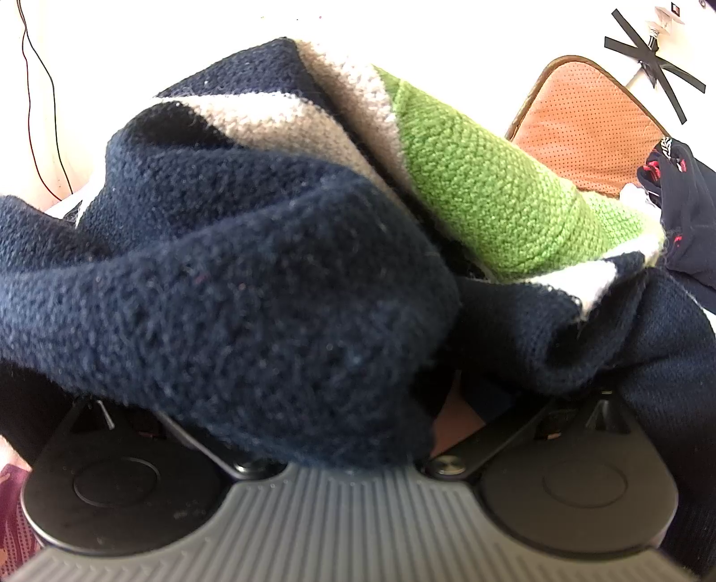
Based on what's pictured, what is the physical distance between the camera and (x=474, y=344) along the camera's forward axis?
0.100 metres

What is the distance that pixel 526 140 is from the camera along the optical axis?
1.199 ft

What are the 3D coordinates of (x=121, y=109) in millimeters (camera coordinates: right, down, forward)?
(-394, -296, 408)

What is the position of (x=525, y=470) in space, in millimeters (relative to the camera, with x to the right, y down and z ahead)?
(32, 35, 50)

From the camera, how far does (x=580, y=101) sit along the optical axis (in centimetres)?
31.1

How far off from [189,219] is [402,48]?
1.291 feet

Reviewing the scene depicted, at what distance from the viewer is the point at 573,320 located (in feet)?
0.284

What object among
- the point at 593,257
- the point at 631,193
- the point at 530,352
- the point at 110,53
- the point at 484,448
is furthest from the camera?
the point at 110,53

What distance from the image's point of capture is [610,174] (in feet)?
1.162

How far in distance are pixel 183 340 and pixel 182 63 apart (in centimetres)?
51.0

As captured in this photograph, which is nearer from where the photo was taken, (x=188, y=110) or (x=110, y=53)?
(x=188, y=110)

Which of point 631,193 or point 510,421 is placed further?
point 631,193

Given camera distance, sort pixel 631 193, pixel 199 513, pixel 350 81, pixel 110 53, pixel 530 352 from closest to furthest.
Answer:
pixel 199 513 → pixel 530 352 → pixel 350 81 → pixel 631 193 → pixel 110 53

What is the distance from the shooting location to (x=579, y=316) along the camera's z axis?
8.7 cm

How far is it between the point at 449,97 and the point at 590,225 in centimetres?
30.4

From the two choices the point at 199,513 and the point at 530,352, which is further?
the point at 530,352

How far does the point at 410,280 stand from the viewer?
0.230 ft

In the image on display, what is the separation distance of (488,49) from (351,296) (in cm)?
42.1

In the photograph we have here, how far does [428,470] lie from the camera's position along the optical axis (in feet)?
0.184

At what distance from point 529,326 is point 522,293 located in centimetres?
1.4

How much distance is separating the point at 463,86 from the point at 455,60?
0.119 feet

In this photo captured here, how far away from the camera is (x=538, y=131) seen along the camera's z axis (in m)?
0.354

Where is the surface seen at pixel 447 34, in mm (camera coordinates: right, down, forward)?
(114, -304, 312)
